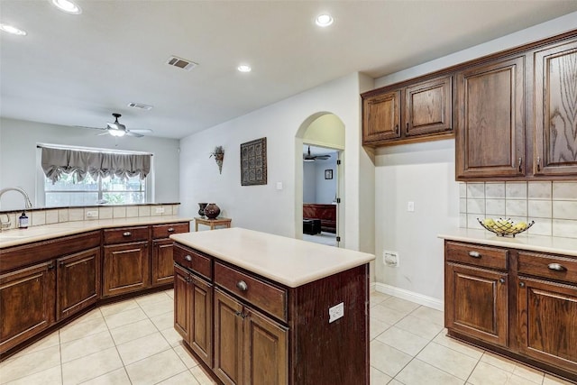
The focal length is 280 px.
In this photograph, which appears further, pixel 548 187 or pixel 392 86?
pixel 392 86

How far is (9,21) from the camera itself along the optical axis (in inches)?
87.4

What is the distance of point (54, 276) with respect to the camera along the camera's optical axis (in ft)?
8.07

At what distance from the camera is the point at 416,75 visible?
3.10m

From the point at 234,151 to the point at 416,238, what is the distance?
141 inches

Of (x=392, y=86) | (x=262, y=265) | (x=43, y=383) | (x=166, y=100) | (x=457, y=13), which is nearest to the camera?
(x=262, y=265)

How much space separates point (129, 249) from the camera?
3.18 meters

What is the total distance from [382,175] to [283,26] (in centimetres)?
205

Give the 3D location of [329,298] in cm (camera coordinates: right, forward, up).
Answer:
(20, 137, -53)

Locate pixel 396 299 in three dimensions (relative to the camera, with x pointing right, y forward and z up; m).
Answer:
(1.27, 3.24, -1.26)

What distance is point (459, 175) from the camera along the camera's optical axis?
8.26 ft

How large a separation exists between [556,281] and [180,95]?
14.8 feet

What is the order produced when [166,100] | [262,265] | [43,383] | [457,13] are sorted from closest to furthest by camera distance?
1. [262,265]
2. [43,383]
3. [457,13]
4. [166,100]

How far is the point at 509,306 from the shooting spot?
2.01m

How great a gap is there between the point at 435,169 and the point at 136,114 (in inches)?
195

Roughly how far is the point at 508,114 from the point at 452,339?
6.33 ft

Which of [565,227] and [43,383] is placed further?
[565,227]

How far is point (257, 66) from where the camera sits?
123 inches

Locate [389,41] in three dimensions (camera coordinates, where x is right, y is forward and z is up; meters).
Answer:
(0.96, 2.59, 1.42)

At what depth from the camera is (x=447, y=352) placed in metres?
2.18

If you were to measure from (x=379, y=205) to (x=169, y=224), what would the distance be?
8.67 feet

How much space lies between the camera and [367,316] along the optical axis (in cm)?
157

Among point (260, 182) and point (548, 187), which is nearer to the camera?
point (548, 187)
